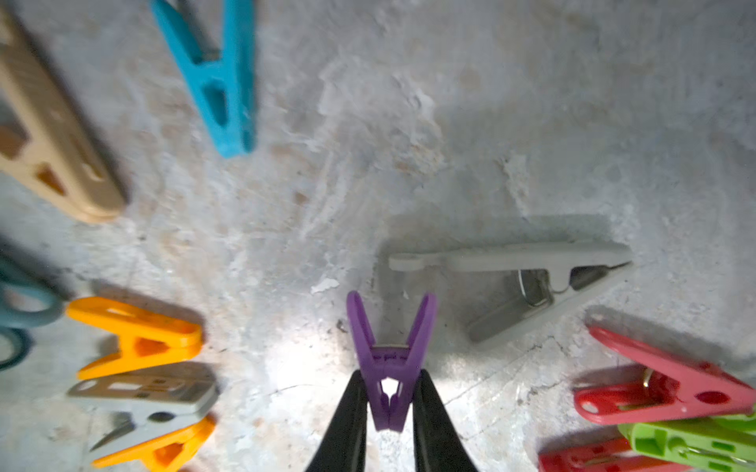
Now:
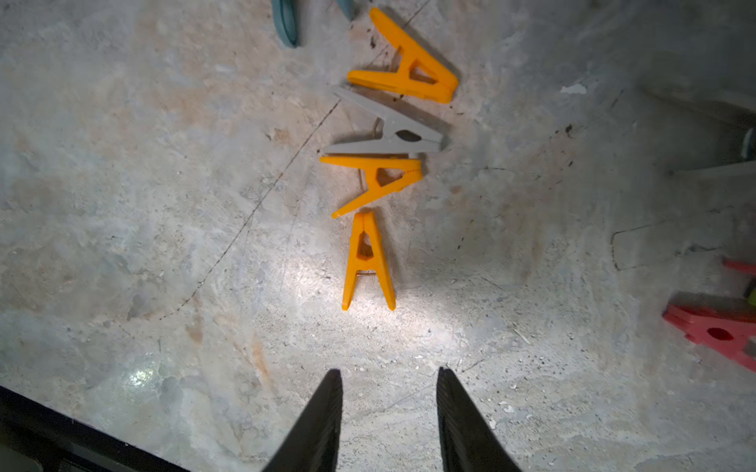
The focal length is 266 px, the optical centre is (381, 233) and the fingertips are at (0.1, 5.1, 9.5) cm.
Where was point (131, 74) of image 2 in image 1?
out of view
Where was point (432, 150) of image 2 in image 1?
[192, 420]
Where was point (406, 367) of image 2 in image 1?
out of view
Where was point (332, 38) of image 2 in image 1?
[66, 326]
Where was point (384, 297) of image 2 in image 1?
out of view
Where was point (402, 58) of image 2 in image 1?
[120, 341]
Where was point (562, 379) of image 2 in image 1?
out of view
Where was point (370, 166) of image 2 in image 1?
[146, 453]
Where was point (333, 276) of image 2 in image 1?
out of view
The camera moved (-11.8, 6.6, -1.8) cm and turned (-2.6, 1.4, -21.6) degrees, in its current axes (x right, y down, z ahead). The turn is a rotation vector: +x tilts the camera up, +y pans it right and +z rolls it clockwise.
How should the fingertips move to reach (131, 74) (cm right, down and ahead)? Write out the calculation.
Same point in image 1: out of view, so can't triangulate
Estimated depth ~ 13.6 cm
Right of the camera ~ -12.8 cm
Down from the camera ~ -7.6 cm
Offset = (right, down, depth) - fingertips = (-12.8, -7.6, 13.6) - (0.1, 5.1, 9.5) = (-12.9, -12.7, 4.1) cm
Between the fingers? no
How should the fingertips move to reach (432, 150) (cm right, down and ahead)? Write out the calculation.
Same point in image 1: (192, 420)
Lens distortion: small
With the camera's turn undone = (192, 420) rotated by (2.6, -1.4, 21.6) degrees = (133, 324)
Disparity in x = 133 - 432 = -299 px
Pixels from centre = 133 - 381 = -248 px
Depth = (focal length * move right - pixels from centre * move ahead) / disparity = (266 * (-11.8) - (-248) * (-1.8)) / (-299) = (-3138.8 - 446.4) / (-299) = -3585.2 / (-299) = 12.0 cm
Right of the camera ~ 2.3 cm
Down from the camera ~ -3.5 cm
Offset = (right, down, depth) - fingertips = (2.3, -3.5, 12.0) - (0.1, 5.1, 9.5) = (2.2, -8.6, 2.5) cm
Between the fingers? no
